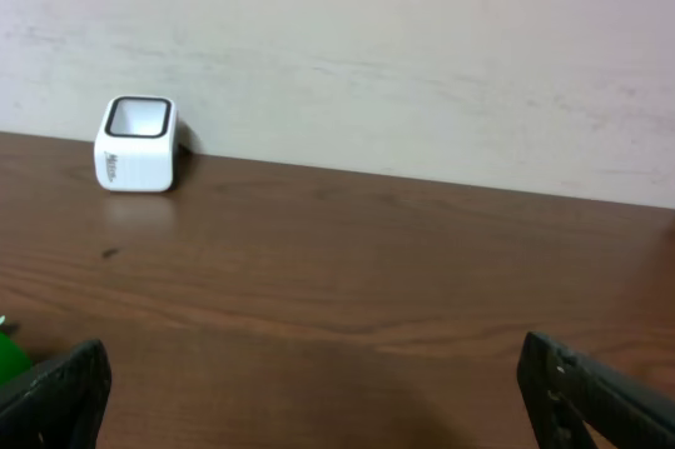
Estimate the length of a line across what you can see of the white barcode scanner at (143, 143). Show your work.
True size ~ 8.6 cm
Opposite edges: (95, 143), (173, 143)
Size in pixels = 173 - 95 = 78 px
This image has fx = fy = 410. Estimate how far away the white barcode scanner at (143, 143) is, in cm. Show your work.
Distance from the camera = focal length * true size / size in pixels = 410 * 8.6 / 78 = 45.2 cm
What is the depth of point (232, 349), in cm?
30.4
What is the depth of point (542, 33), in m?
0.503
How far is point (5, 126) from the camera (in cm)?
61.7
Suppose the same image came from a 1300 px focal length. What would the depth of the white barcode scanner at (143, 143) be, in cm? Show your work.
Distance from the camera = focal length * true size / size in pixels = 1300 * 8.6 / 78 = 143.3 cm
